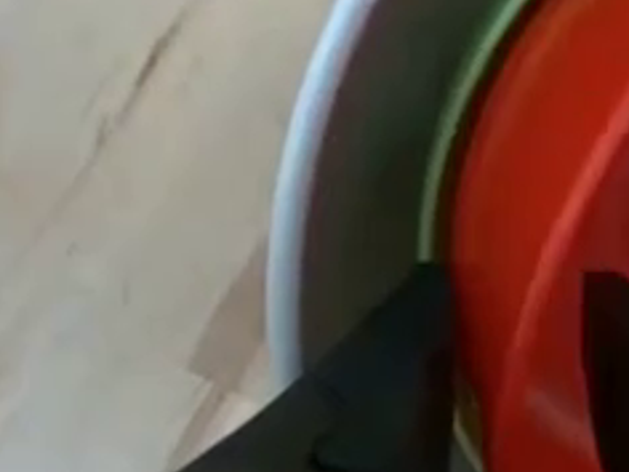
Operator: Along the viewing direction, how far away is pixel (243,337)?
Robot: 19.2 cm
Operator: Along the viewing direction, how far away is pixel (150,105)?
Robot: 17.8 cm
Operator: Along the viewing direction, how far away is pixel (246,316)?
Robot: 19.1 cm
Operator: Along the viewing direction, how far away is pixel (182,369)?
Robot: 19.1 cm
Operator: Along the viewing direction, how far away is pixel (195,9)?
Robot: 17.5 cm
